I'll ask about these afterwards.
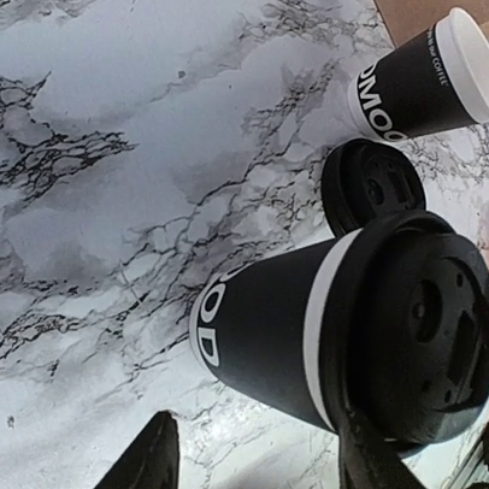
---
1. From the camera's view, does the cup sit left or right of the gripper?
Right.
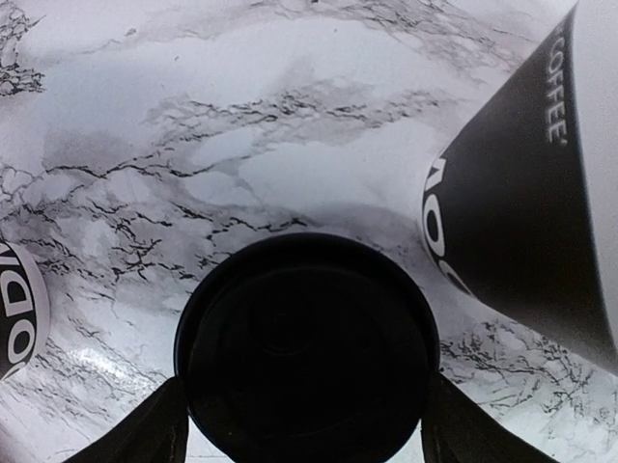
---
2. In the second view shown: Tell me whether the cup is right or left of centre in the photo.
Left.
